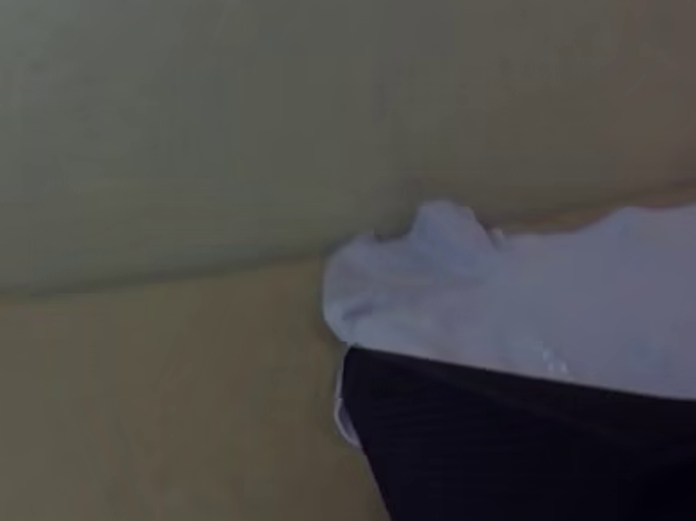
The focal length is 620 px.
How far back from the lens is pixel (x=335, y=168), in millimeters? 585 mm
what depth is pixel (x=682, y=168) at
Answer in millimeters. 692 mm
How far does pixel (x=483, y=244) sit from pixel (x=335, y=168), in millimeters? 159 mm
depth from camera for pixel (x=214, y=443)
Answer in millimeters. 317 mm
